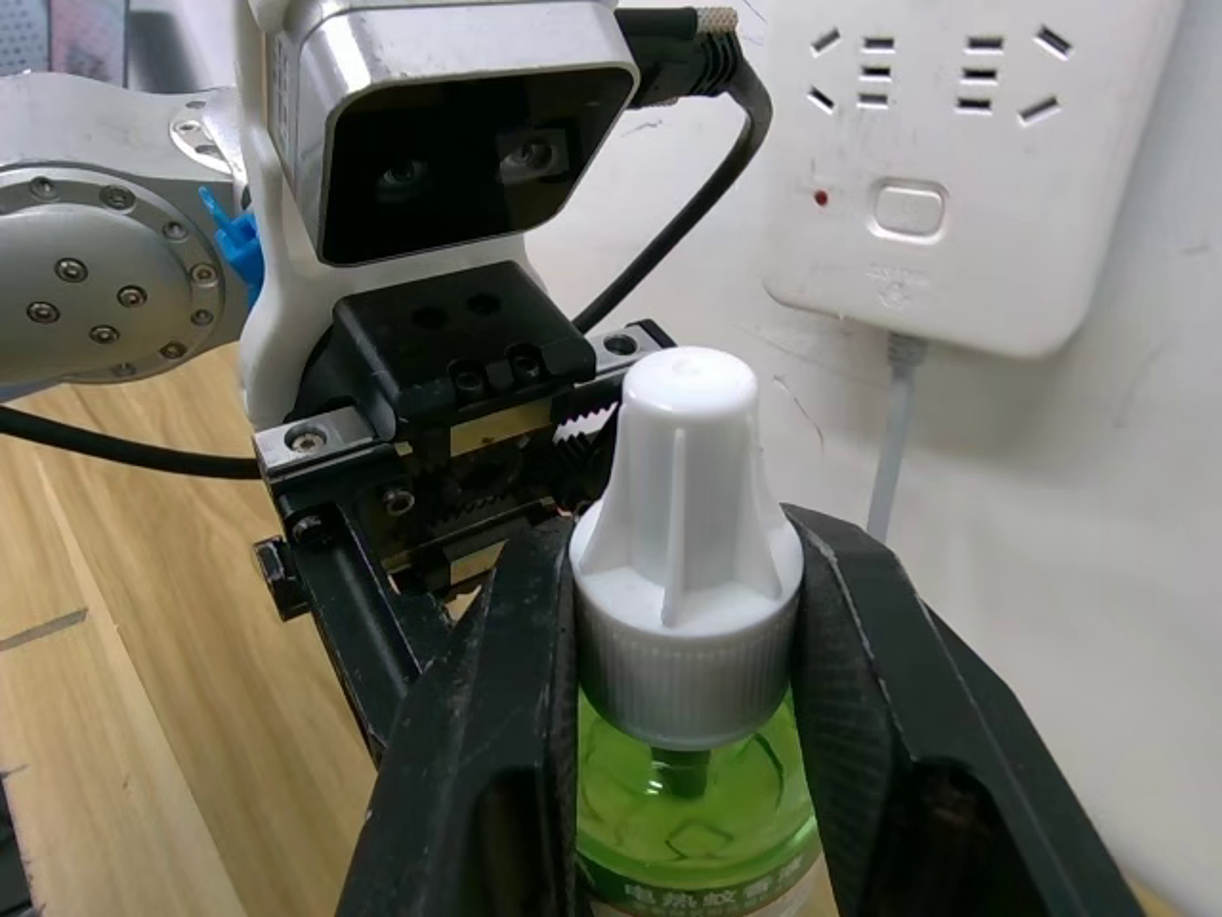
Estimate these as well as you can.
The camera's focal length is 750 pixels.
[request] is the white cap at pixel (684, 554) down or up from the bottle in the photo? one word answer
[reply] Up.
[request] Does the white cap at pixel (684, 554) measure narrower than 1 cm? Answer yes or no.
[reply] No.
